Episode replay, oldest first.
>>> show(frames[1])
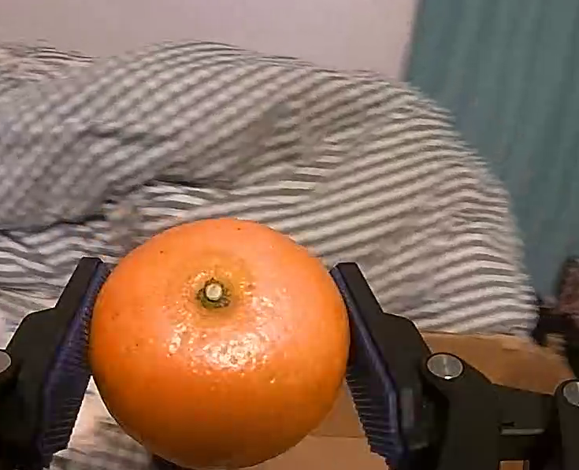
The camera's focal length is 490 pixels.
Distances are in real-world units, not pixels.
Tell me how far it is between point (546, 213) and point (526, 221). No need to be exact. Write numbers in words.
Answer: Nine centimetres
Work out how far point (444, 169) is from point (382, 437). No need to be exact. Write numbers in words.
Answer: Sixty-one centimetres
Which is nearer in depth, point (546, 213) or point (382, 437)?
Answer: Point (382, 437)
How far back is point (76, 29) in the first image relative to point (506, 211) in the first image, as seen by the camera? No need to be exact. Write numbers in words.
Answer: Forty-nine centimetres
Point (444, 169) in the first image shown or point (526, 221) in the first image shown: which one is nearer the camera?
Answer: Point (444, 169) in the first image shown
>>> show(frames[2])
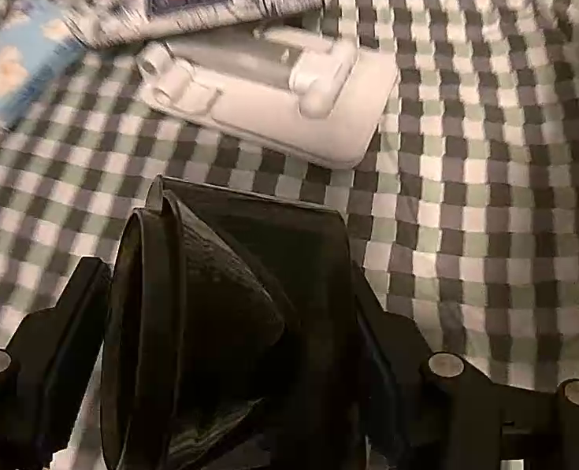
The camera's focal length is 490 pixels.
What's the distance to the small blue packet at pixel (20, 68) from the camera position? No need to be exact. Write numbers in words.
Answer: Twenty centimetres
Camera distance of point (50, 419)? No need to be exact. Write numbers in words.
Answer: Seven centimetres
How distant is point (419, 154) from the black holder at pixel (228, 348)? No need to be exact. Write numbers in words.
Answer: Fourteen centimetres
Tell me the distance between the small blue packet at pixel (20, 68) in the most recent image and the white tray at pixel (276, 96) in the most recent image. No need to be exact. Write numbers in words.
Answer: Thirteen centimetres
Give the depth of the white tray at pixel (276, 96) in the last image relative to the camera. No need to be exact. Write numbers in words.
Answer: Twenty centimetres
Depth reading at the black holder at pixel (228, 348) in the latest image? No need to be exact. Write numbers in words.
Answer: Eight centimetres
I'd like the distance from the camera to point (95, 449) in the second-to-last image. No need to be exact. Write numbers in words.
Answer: Forty-two centimetres
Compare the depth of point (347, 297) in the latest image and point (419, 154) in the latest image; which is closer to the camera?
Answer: Point (347, 297) in the latest image
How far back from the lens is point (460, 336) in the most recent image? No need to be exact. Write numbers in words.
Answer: Sixteen centimetres
